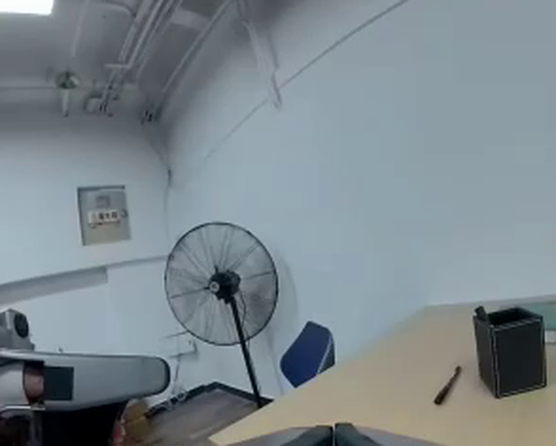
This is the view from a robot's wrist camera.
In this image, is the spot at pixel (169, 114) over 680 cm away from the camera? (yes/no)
no
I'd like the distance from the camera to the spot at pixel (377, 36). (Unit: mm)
1202 mm
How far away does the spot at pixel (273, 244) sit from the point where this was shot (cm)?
175.8 cm
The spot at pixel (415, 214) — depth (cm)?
108.2 cm
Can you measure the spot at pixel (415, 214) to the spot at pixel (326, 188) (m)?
0.490 m
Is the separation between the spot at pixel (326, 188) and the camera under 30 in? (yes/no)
no
